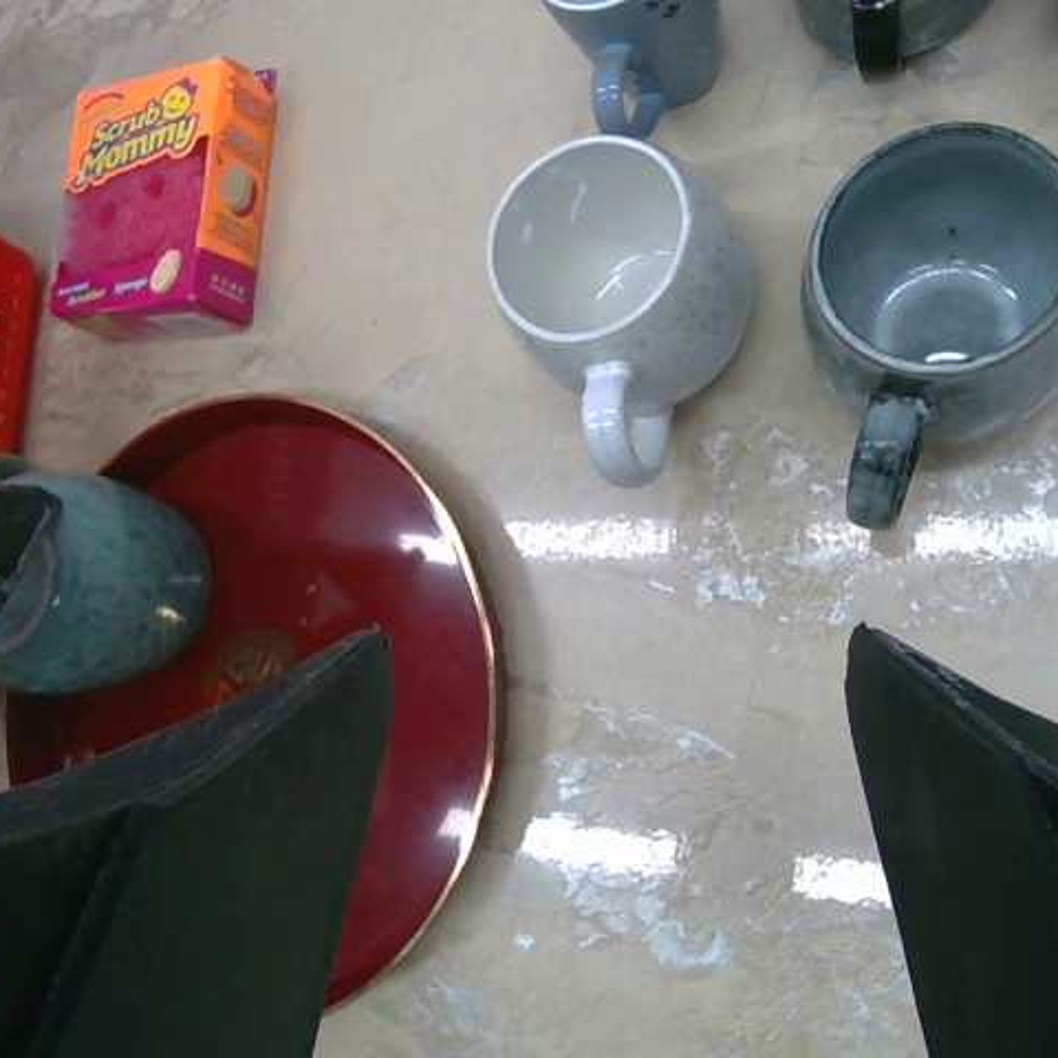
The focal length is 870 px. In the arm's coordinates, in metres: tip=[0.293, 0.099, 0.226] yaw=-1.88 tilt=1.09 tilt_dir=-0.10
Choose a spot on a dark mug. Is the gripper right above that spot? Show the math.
Dark mug: pixel (878, 34)
Where the gripper would land: (819, 674)
Gap right in the picture: about 0.042 m
Gap up in the picture: about 0.212 m
Picture right, in the arm's axes = (cos(yaw), sin(yaw)) = (cos(-1.88), sin(-1.88)) = (-0.304, -0.953)
Picture up, in the arm's axes = (-sin(yaw), cos(yaw)) = (0.953, -0.304)
Move = gap right * picture right + gap up * picture up = 0.042 * (-0.304, -0.953) + 0.212 * (0.953, -0.304) = (0.189, -0.104) m
Goal = tip + move = (0.293, 0.099) + (0.189, -0.104) = (0.482, -0.005) m
Length of the move = sqrt(0.189^2 + (-0.104)^2) = 0.216 m
Lined up (within 0.02 m)? 0.216 >= 0.02, so no
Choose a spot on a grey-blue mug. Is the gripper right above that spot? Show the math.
Grey-blue mug: pixel (657, 49)
Where the gripper would land: (819, 674)
Gap right in the picture: about -0.042 m
Gap up in the picture: about 0.242 m
Picture right, in the arm's axes = (cos(yaw), sin(yaw)) = (cos(-1.88), sin(-1.88)) = (-0.304, -0.953)
Picture up, in the arm's axes = (-sin(yaw), cos(yaw)) = (0.953, -0.304)
Move = gap right * picture right + gap up * picture up = -0.042 * (-0.304, -0.953) + 0.242 * (0.953, -0.304) = (0.243, -0.034) m
Goal = tip + move = (0.293, 0.099) + (0.243, -0.034) = (0.536, 0.065) m
Length of the move = sqrt(0.243^2 + (-0.034)^2) = 0.245 m
Lined up (within 0.02 m)? 0.245 >= 0.02, so no
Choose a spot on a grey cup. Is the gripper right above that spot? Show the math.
Grey cup: pixel (951, 281)
Where the gripper would land: (819, 674)
Gap right in the picture: about 0.059 m
Gap up in the picture: about 0.148 m
Picture right, in the arm's axes = (cos(yaw), sin(yaw)) = (cos(-1.88), sin(-1.88)) = (-0.304, -0.953)
Picture up, in the arm's axes = (-sin(yaw), cos(yaw)) = (0.953, -0.304)
Move = gap right * picture right + gap up * picture up = 0.059 * (-0.304, -0.953) + 0.148 * (0.953, -0.304) = (0.123, -0.101) m
Goal = tip + move = (0.293, 0.099) + (0.123, -0.101) = (0.416, -0.002) m
Length of the move = sqrt(0.123^2 + (-0.101)^2) = 0.159 m
Lined up (within 0.02 m)? 0.159 >= 0.02, so no
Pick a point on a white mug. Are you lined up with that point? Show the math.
White mug: pixel (618, 258)
Where the gripper would land: (819, 674)
Gap right in the picture: about -0.076 m
Gap up in the picture: about 0.179 m
Picture right, in the arm's axes = (cos(yaw), sin(yaw)) = (cos(-1.88), sin(-1.88)) = (-0.304, -0.953)
Picture up, in the arm's axes = (-sin(yaw), cos(yaw)) = (0.953, -0.304)
Move = gap right * picture right + gap up * picture up = -0.076 * (-0.304, -0.953) + 0.179 * (0.953, -0.304) = (0.194, 0.018) m
Goal = tip + move = (0.293, 0.099) + (0.194, 0.018) = (0.487, 0.117) m
Length of the move = sqrt(0.194^2 + 0.018^2) = 0.195 m
Lined up (within 0.02 m)? 0.195 >= 0.02, so no
